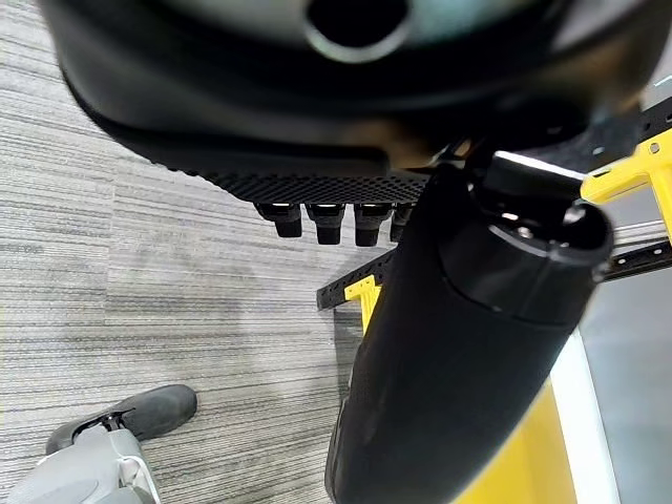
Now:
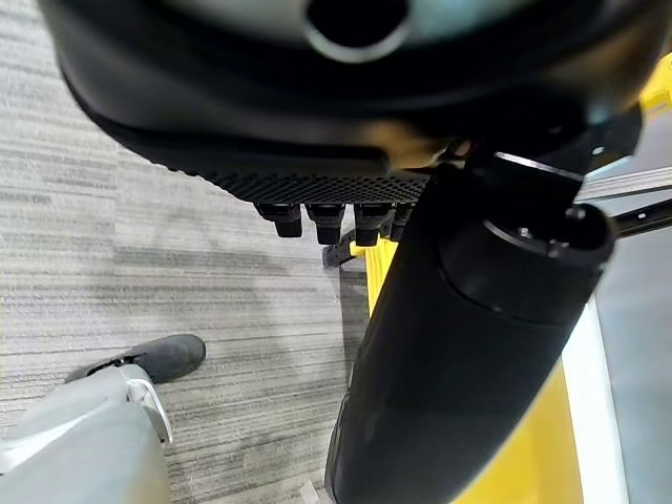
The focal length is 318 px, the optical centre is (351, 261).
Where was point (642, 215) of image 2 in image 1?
[622, 261]
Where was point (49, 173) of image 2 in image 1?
[43, 222]
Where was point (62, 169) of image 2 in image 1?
[56, 218]
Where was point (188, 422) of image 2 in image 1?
[177, 480]
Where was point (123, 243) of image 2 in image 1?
[115, 291]
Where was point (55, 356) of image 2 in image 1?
[39, 413]
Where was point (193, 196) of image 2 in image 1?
[188, 242]
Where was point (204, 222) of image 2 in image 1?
[198, 267]
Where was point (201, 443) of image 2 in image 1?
[190, 503]
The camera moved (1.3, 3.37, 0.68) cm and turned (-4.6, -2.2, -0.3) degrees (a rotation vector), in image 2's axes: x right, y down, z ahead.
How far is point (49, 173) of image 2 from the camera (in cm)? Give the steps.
In image 1: (43, 222)
Lens distortion: small
With the camera's turn undone = (43, 222) rotated by (4.6, 2.2, 0.3) degrees = (62, 196)
Disparity in y = 196 - 173 = 23 px
Pixels from centre = 196 - 261 = -65 px
Depth = (focal length × move down - pixels from centre × move ahead) / disparity = (318 × 3.37 - (-65) × 0.68) / 23 = (1071.66 - (-44.2)) / 23 = 1115.86 / 23 = 48.5 cm
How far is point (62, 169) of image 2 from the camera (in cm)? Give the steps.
In image 1: (56, 218)
Lens distortion: small
With the camera's turn undone = (56, 218) rotated by (4.6, 2.2, 0.3) degrees = (74, 192)
Disparity in y = 192 - 169 = 23 px
Pixels from centre = 192 - 261 = -69 px
Depth = (focal length × move down - pixels from centre × move ahead) / disparity = (318 × 3.37 - (-69) × 0.68) / 23 = (1071.66 - (-46.92)) / 23 = 1118.58 / 23 = 48.6 cm
